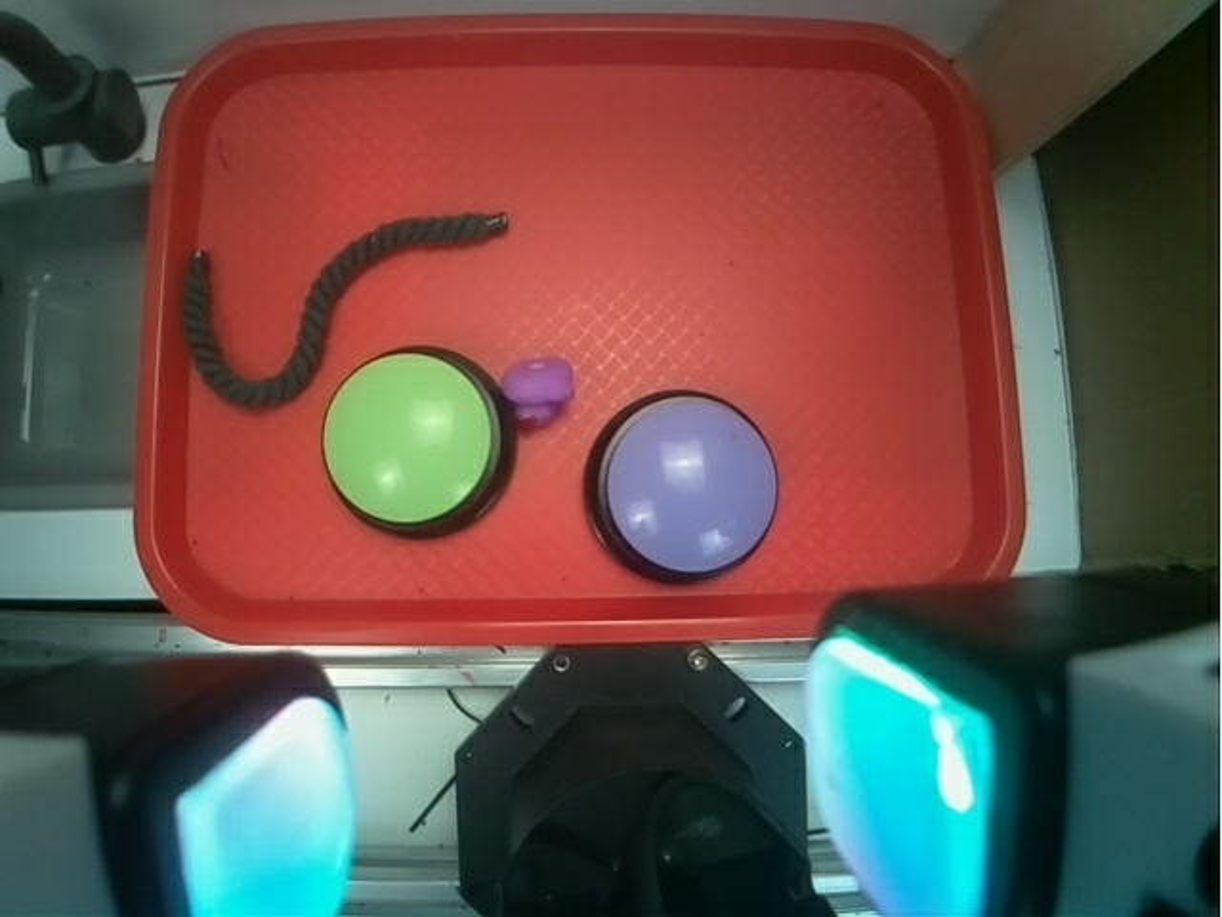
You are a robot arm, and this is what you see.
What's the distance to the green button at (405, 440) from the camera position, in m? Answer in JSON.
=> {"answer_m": 0.261}
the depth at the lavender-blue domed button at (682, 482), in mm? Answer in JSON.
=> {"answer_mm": 269}
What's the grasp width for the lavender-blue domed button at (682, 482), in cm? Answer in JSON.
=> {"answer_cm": 8.0}
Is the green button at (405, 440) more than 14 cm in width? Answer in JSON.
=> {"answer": false}
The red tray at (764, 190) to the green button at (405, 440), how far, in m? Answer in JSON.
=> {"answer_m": 0.215}
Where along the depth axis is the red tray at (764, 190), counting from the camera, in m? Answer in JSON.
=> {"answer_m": 0.311}
